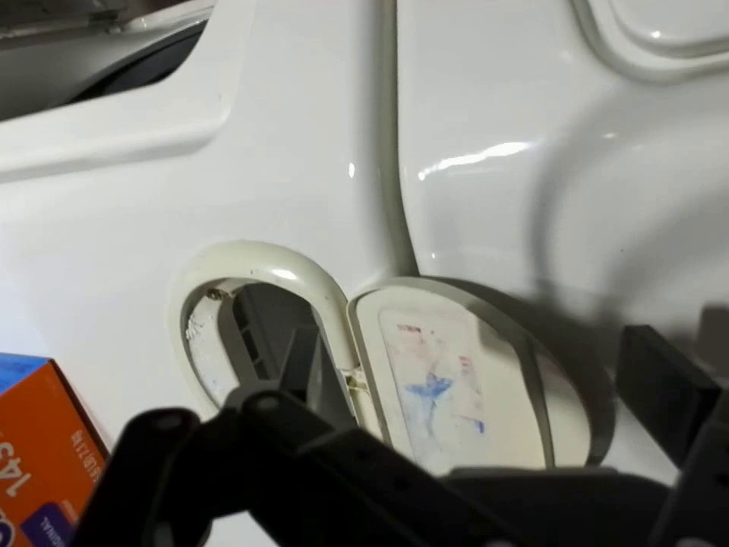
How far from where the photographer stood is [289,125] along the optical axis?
0.263 meters

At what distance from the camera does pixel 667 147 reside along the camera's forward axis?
7.67 inches

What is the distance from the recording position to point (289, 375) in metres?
0.130

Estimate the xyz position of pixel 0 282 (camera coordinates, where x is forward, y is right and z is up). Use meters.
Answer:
(0.428, -0.279, -0.007)

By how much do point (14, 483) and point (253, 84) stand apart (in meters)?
0.360

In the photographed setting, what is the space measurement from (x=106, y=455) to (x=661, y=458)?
0.443 m

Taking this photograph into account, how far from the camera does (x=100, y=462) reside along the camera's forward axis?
48.8 cm

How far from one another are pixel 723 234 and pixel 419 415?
163 millimetres

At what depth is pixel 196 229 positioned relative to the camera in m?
0.303

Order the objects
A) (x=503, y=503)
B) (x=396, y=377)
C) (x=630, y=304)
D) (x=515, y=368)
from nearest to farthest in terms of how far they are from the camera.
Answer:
(x=503, y=503) < (x=630, y=304) < (x=515, y=368) < (x=396, y=377)

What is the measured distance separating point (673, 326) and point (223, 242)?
215 mm

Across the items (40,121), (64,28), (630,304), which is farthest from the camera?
(64,28)

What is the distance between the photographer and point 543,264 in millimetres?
230

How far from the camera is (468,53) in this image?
9.04 inches

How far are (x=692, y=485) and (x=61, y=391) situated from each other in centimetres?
48.4

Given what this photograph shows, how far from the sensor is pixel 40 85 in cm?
74.2

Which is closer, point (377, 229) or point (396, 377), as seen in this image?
point (377, 229)

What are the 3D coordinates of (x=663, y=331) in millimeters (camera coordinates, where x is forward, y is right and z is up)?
(218, 117, -23)

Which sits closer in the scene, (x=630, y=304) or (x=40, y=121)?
(x=630, y=304)

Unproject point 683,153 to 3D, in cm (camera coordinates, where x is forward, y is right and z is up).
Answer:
(19.3, 11.0, 4.1)

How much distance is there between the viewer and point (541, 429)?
258 mm

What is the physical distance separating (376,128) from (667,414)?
16.7 cm

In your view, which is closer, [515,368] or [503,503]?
[503,503]
